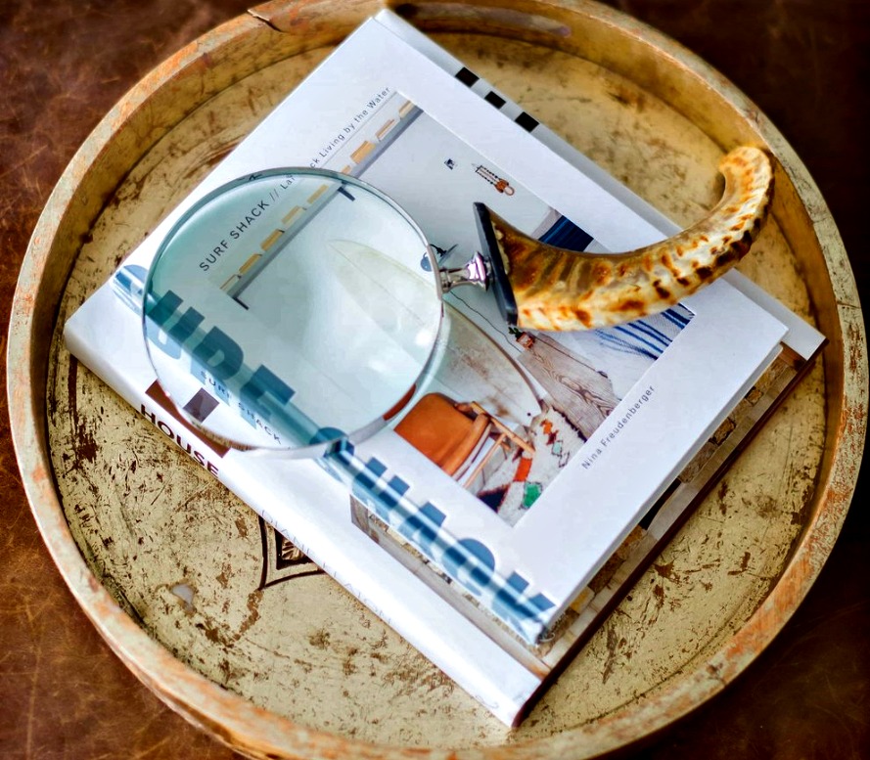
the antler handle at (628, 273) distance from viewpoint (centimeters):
65.1
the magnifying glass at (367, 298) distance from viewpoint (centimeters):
65.6
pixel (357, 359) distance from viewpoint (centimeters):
64.7
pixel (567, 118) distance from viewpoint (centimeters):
75.9
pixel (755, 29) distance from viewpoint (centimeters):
81.7
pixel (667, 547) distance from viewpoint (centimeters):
69.7
